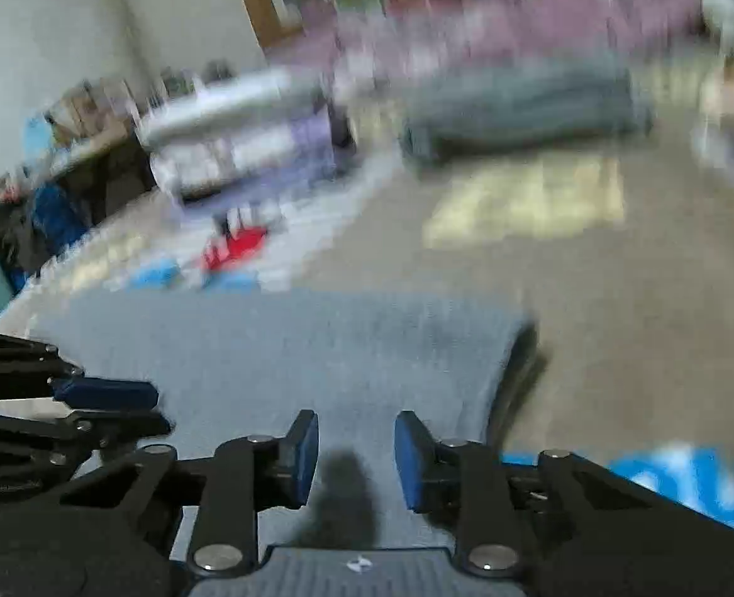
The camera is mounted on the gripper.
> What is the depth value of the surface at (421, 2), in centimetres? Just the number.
143.3
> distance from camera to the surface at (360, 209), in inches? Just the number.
15.9
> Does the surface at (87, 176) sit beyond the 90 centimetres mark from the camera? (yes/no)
Yes.
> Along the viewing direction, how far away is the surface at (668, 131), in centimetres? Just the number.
36.5
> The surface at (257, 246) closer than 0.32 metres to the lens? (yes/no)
No.
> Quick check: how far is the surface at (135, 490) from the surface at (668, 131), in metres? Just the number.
0.486
